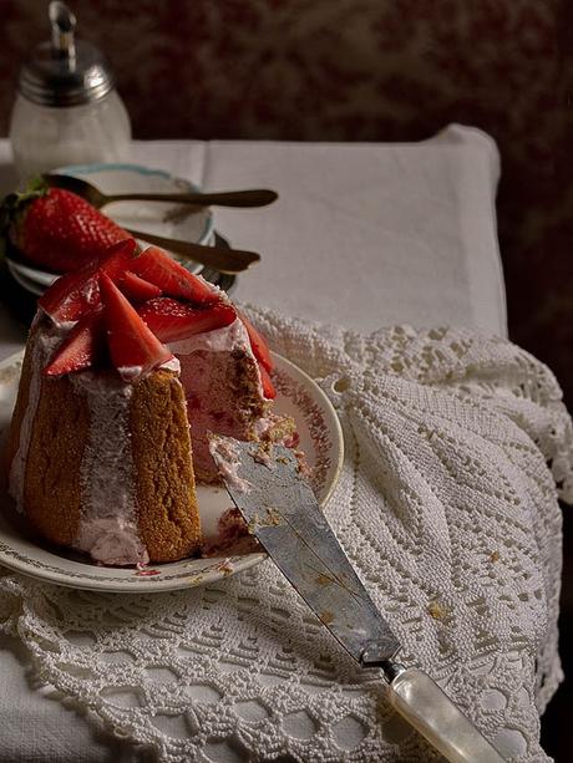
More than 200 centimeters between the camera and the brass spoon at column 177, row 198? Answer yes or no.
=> no
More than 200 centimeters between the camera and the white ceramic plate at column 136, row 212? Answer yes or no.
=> no
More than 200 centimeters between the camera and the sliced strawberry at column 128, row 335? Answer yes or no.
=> no
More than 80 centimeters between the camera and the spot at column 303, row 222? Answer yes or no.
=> yes
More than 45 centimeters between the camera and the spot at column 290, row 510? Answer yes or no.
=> yes
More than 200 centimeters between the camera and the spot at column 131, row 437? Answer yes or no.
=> no
